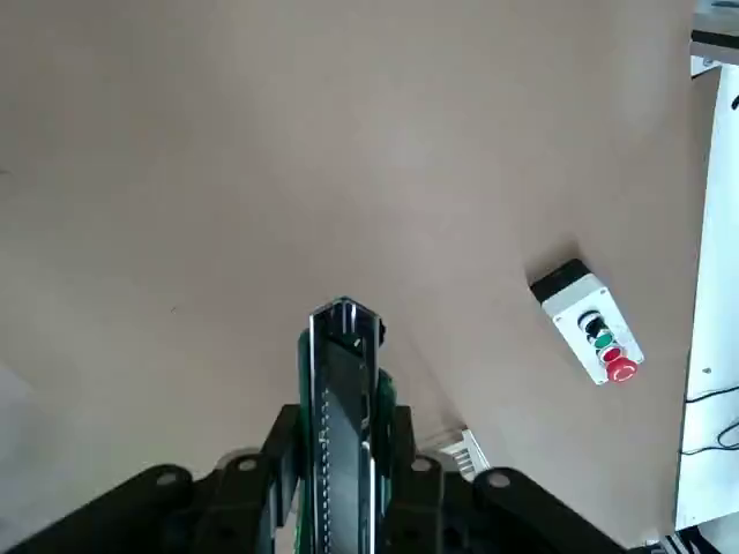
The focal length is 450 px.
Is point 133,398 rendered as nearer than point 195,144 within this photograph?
No

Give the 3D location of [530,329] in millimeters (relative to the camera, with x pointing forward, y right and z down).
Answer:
(612, 218, 63)

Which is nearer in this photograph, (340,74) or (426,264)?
(340,74)

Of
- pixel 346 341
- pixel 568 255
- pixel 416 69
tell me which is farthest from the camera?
pixel 568 255

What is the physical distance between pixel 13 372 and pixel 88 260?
19.3 centimetres

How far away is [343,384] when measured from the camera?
14.0cm

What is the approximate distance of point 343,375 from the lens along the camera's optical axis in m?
0.140

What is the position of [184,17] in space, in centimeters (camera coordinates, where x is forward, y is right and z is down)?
(35.7, -15.1, -21.4)

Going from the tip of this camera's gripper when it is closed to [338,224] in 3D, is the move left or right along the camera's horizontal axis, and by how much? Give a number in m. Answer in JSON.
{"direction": "left", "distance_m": 0.027}

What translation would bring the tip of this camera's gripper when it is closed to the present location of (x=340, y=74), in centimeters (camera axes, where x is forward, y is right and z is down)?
(24.1, -2.0, -23.7)

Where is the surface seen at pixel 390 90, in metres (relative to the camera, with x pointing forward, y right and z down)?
(0.412, 0.018, -0.178)

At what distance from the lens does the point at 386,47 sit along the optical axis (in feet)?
1.282

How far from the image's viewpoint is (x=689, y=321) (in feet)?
2.142

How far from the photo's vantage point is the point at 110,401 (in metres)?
0.571

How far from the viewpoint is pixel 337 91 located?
40.5 centimetres

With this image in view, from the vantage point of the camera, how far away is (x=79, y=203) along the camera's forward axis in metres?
0.427

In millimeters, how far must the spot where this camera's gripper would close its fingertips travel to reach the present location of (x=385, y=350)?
439

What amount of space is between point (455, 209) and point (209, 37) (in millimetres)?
285

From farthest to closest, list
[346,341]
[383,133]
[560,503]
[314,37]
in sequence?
[383,133] > [314,37] > [346,341] > [560,503]

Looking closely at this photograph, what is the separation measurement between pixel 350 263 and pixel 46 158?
304 mm

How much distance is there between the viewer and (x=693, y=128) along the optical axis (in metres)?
0.477

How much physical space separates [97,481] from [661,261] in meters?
0.851

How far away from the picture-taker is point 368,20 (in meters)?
0.377

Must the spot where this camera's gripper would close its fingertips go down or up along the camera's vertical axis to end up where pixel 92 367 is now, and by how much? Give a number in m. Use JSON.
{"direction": "down", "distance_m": 0.051}

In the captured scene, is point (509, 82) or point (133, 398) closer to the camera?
point (509, 82)

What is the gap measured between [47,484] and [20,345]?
0.268 metres

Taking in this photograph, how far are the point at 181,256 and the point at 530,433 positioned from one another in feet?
2.016
